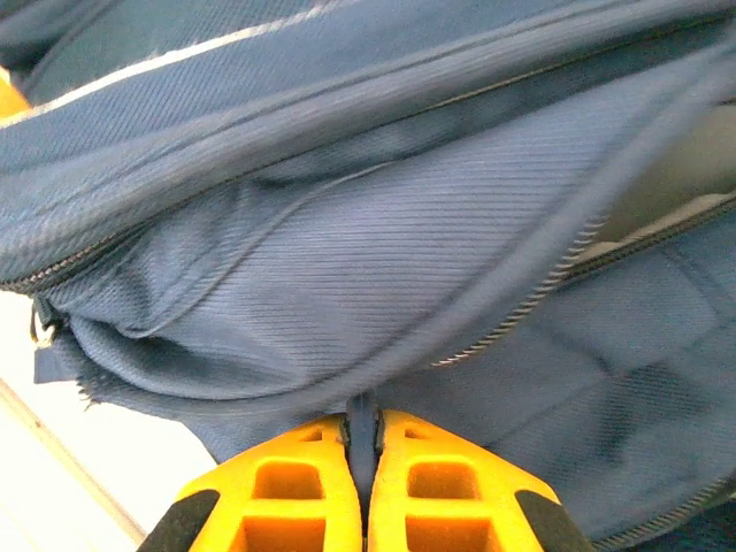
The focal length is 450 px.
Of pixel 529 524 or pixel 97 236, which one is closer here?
pixel 529 524

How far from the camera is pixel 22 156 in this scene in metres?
0.094

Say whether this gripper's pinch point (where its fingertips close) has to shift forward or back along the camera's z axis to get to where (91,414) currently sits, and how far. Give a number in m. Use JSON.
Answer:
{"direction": "forward", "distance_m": 0.185}

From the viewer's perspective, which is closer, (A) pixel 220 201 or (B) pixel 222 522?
(B) pixel 222 522

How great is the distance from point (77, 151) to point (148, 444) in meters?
0.218

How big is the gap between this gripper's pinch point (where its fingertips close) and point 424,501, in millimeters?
34

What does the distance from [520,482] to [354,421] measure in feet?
0.098

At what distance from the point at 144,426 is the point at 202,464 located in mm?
47

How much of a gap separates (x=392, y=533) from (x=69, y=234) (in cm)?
7.3

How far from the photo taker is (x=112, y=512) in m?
0.263

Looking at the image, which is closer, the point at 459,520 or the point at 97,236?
the point at 459,520

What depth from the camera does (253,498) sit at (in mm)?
62

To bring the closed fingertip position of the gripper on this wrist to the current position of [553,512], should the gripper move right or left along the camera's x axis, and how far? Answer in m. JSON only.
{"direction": "right", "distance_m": 0.024}

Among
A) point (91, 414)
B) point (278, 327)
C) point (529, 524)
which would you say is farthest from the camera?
point (91, 414)

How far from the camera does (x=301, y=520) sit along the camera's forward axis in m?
0.059

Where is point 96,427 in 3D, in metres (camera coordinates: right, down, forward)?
(-0.166, 0.095, 0.276)

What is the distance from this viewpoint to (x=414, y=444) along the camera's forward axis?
77 mm

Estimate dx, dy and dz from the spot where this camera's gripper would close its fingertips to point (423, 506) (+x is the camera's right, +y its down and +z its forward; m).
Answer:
(0.007, -0.003, -0.034)

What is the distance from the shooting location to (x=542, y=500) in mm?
60

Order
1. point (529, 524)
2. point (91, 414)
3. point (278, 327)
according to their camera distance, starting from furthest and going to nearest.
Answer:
point (91, 414) → point (278, 327) → point (529, 524)

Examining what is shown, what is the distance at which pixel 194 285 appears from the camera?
82mm

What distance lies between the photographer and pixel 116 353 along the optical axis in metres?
0.090

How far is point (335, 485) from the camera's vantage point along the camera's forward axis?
6.4 cm

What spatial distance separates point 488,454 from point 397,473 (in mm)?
16

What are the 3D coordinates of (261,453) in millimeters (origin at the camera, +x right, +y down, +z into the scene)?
(-17, 29, 73)

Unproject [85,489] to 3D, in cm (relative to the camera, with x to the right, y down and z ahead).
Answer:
(-17.0, 13.2, 27.3)

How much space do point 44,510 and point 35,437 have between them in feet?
0.149
